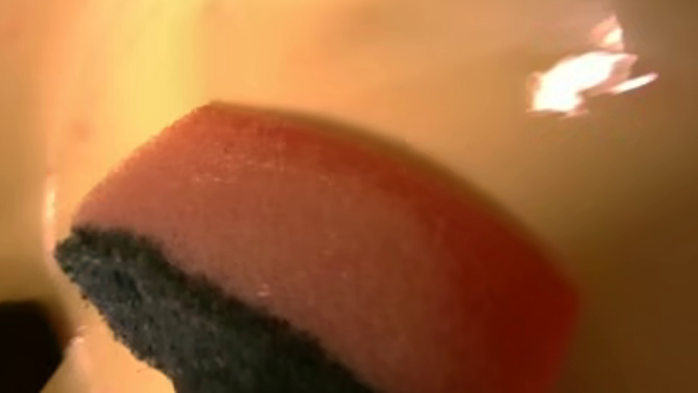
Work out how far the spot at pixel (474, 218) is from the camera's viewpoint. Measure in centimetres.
7.8 cm, roughly.

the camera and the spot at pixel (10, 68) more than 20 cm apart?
Nope.

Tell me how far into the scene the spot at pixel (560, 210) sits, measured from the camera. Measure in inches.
2.9 in or so.

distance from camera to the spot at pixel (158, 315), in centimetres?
Its depth is about 8.2 cm.

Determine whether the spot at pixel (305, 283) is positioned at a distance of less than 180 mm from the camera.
Yep.

